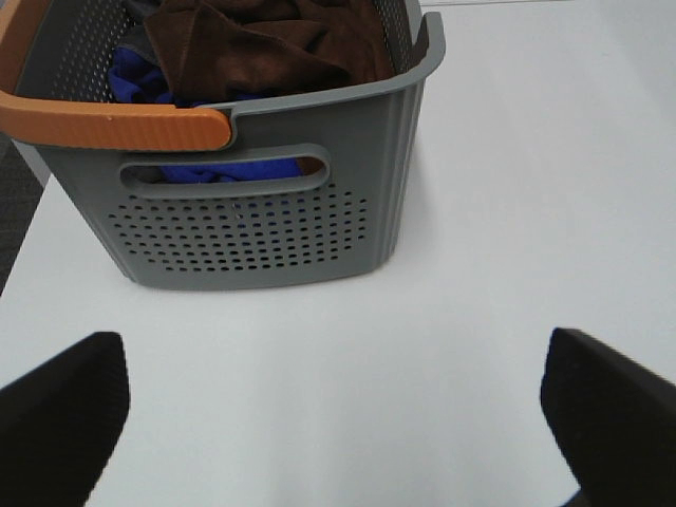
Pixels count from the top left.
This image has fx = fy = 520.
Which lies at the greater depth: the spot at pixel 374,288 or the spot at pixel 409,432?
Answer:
Looks like the spot at pixel 374,288.
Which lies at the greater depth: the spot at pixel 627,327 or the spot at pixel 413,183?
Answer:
Looks like the spot at pixel 413,183.
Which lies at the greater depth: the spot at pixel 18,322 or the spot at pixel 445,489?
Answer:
Looks like the spot at pixel 18,322.
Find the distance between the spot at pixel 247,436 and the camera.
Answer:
It's roughly 35.1 centimeters from the lens.
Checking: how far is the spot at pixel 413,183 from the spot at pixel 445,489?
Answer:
That's roughly 26.3 centimeters.
